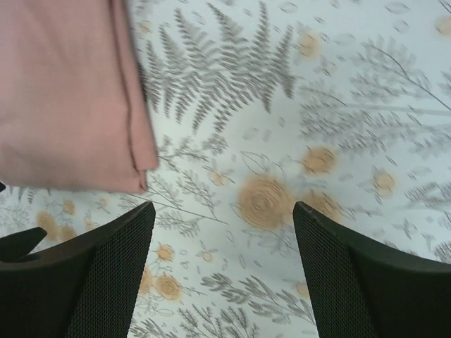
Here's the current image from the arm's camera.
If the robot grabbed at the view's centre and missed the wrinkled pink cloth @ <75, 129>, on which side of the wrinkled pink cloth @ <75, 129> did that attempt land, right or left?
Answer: right
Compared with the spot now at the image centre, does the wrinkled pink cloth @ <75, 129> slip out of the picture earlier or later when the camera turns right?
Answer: earlier
